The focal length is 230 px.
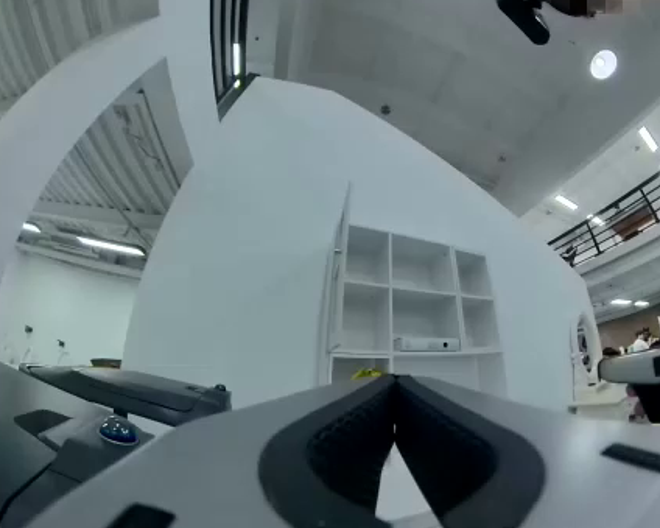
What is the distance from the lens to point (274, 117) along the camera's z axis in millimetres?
1848

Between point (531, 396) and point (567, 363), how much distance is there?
25.86 inches

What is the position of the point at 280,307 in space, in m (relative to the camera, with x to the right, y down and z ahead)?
(-0.261, 0.228, 1.259)

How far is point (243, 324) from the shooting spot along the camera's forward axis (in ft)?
3.93

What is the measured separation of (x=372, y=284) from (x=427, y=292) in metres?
0.30

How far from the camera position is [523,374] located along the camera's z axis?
1.25 m

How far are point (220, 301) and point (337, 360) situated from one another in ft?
2.20

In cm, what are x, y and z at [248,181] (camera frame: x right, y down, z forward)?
(-55.7, -54.1, 154.9)

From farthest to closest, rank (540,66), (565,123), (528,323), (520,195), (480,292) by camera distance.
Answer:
(520,195) → (565,123) → (540,66) → (528,323) → (480,292)

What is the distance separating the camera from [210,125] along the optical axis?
1.57m

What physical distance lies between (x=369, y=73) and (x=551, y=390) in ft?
18.21

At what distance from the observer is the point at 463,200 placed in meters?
1.85

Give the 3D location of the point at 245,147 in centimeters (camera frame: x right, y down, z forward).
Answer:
(-65.4, -84.8, 166.4)

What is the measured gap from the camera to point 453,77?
3411 millimetres

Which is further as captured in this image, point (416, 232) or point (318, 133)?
point (318, 133)

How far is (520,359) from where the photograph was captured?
1297 mm

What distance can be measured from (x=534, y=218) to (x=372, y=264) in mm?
5958

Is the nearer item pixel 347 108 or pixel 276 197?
pixel 276 197

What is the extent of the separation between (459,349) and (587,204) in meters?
6.76

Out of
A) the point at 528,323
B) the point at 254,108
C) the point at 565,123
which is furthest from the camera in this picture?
the point at 565,123

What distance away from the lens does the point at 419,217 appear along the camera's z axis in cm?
166.3

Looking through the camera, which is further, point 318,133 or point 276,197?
point 318,133

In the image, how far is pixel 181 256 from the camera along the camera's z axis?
1289 millimetres
